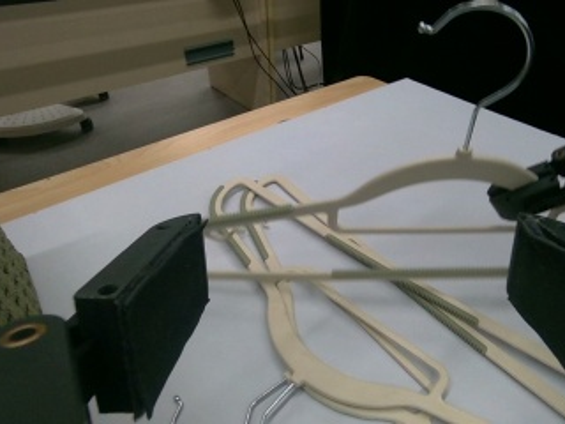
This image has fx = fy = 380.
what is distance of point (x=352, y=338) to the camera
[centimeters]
Estimated at 28.4 centimeters.
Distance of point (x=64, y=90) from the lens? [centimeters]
That's 133.0 centimeters.
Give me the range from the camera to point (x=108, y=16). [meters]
1.291 meters or so.
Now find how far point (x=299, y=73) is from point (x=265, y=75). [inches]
I'd say 11.7 inches.
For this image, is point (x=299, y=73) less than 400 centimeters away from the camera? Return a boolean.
true
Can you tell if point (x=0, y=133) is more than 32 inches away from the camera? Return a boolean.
true
